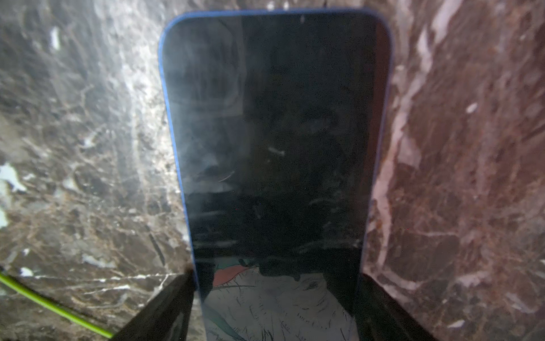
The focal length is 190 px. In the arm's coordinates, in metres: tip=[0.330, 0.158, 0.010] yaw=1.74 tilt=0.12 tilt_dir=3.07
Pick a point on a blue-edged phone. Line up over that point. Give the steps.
Blue-edged phone: at (274, 132)
Going straight down, the gripper lands at: (271, 284)
Gap right in the image ≈ 0.001 m
Gap up in the image ≈ 0.070 m
Image right, in the arm's axes = (cos(yaw), sin(yaw)) = (cos(1.74), sin(1.74)) = (-0.168, 0.986)
Image up, in the arm's axes = (-sin(yaw), cos(yaw)) = (-0.986, -0.168)
Move = gap right · image right + gap up · image up = 0.001 · (-0.168, 0.986) + 0.070 · (-0.986, -0.168) = (-0.069, -0.011) m
Goal = tip + move = (0.330, 0.158) + (-0.069, -0.011) = (0.261, 0.147) m
Distance to move = √((-0.069)² + (-0.011)²) = 0.070 m
Already lined up (within 0.02 m)? 0.070 ≥ 0.02, so no
